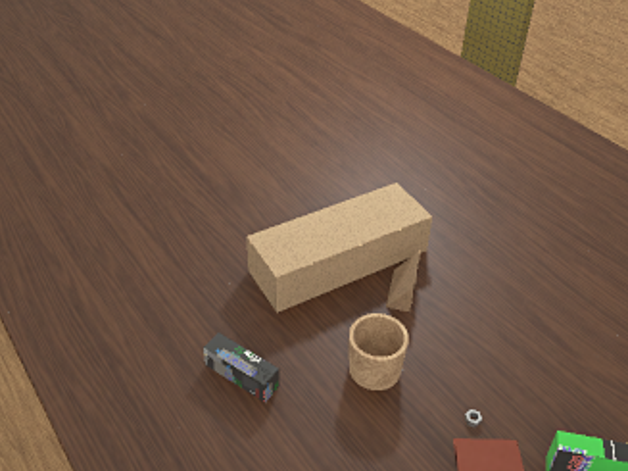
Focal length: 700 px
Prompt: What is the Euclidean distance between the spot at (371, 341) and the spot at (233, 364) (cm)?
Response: Approx. 17.1 centimetres.

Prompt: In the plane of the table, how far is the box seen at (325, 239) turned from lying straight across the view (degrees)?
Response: Approx. 30°.

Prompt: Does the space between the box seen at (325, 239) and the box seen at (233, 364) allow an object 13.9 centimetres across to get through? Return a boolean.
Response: False

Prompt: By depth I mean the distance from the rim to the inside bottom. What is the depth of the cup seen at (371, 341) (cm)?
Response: Approx. 5.7 centimetres.

